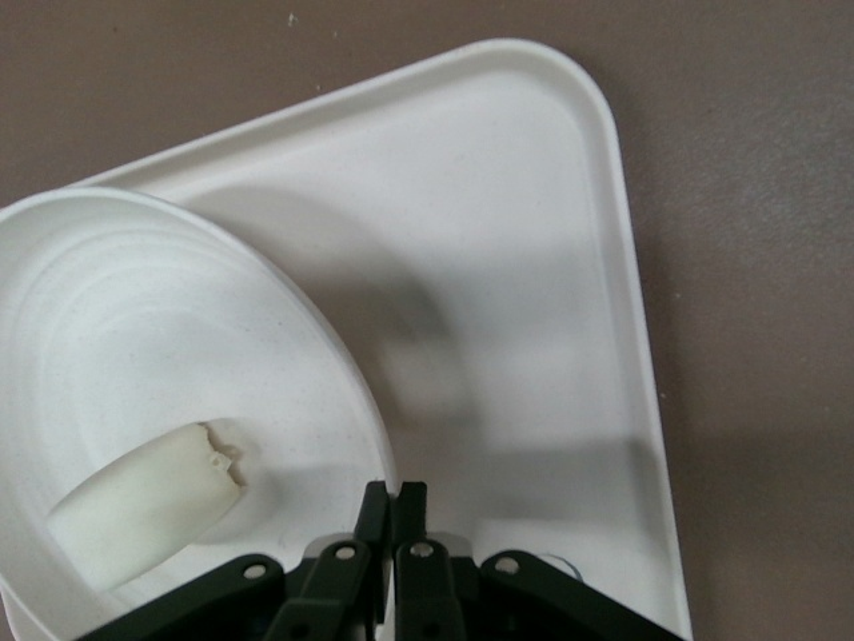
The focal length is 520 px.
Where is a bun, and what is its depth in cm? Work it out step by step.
Pixel: (151, 502)
Edges: (116, 459), (177, 552)
Size in pixels = √((177 - 116)² + (552 - 459)²) = 111 px
True size ≈ 3.6 cm
Distance = focal length · true size / size in pixels = 520 · 3.6 / 111 = 16.9 cm
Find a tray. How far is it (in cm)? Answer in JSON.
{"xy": [587, 293], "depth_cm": 15.4}
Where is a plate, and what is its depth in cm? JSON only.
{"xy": [320, 326], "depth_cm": 15.5}
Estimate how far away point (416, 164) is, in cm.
16.5
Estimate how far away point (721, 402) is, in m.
0.15
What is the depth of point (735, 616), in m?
0.16
